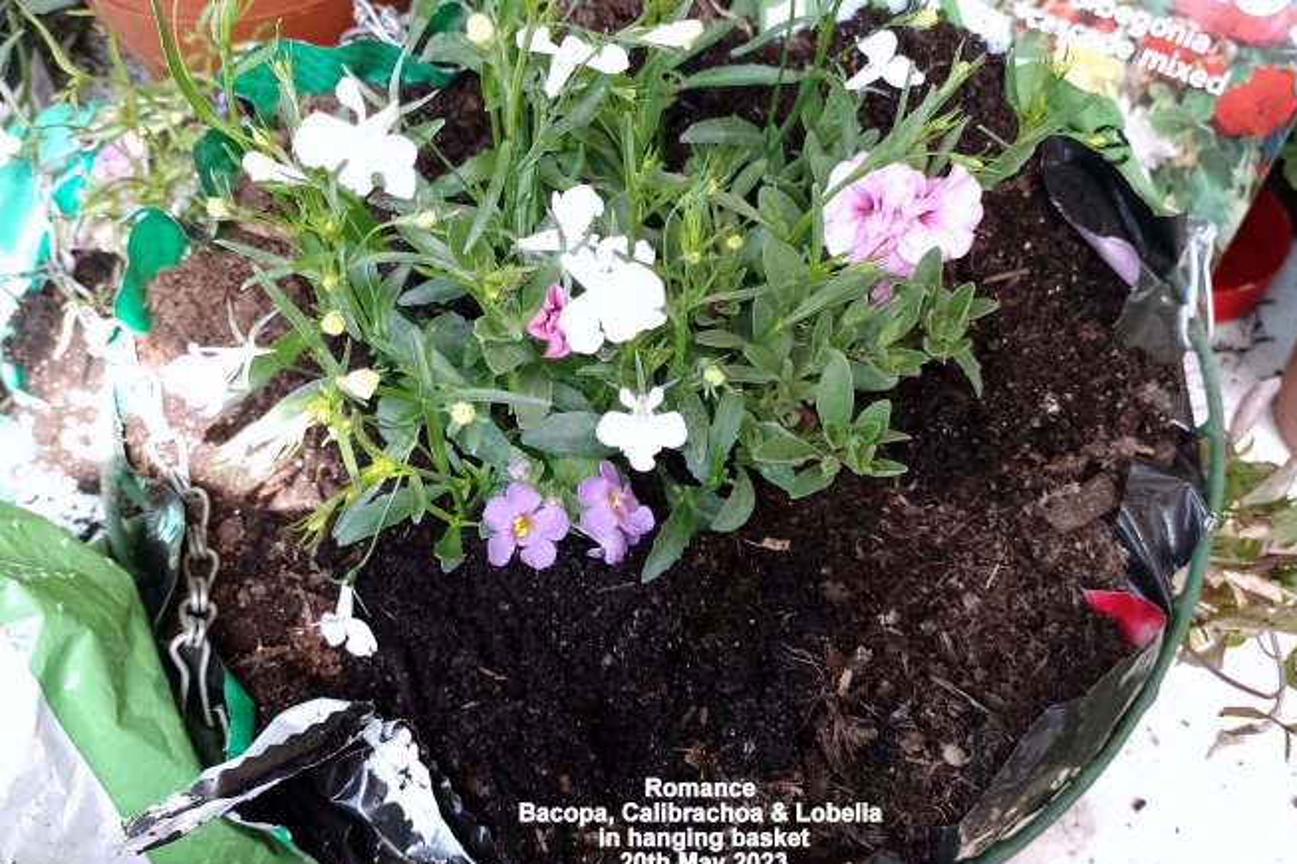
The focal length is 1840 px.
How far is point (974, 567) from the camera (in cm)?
51.8
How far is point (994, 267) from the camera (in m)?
0.558
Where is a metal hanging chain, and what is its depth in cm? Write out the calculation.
Position in the image: (193, 507)
Edges: (118, 320), (225, 737)
Apparent span = √((225 − 118)² + (737 − 320)²) = 431 px
Physical span ≈ 12.7 cm
Distance = focal length × physical span / apparent span = 1840 × 12.7 / 431 = 54.2 cm
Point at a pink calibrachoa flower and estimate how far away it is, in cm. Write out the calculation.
Position in the image: (900, 215)
Edges: (823, 217), (982, 211)
Apparent span = √((982 − 823)² + (217 − 211)²) = 159 px
Physical span ≈ 3.8 cm
Distance = focal length × physical span / apparent span = 1840 × 3.8 / 159 = 44.0 cm
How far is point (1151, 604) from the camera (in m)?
0.496
